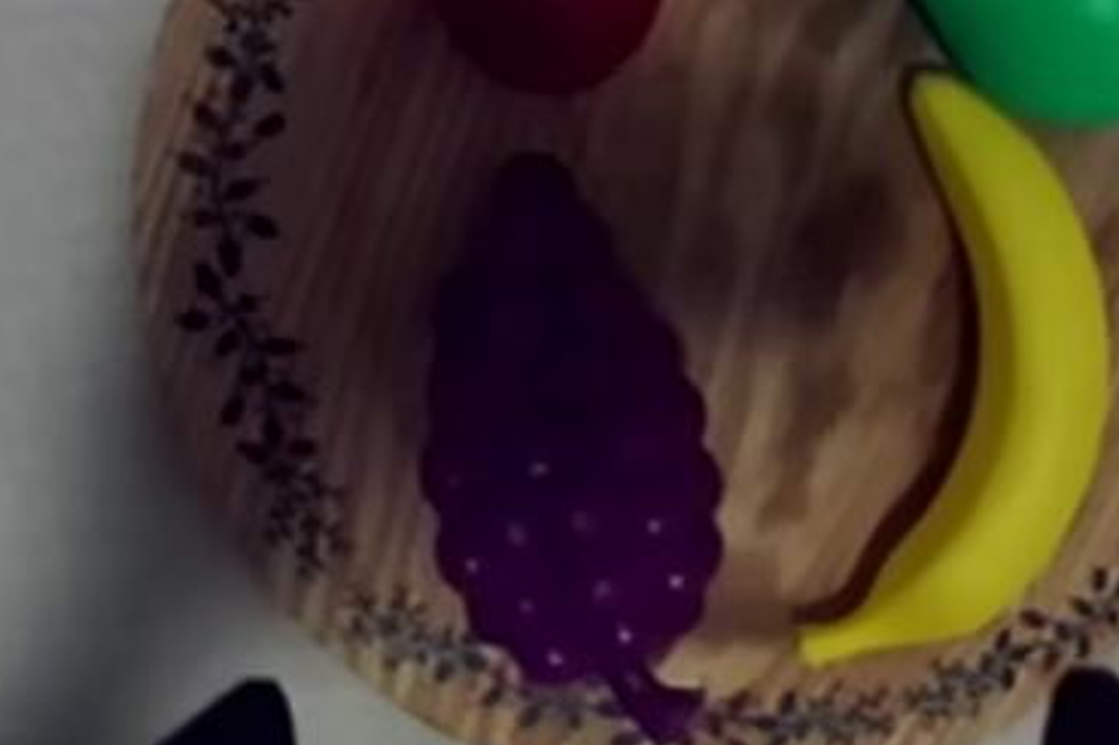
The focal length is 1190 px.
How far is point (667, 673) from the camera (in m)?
0.289
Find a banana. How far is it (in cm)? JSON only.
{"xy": [977, 548], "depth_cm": 27.2}
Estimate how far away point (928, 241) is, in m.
0.273
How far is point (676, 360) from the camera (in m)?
0.243
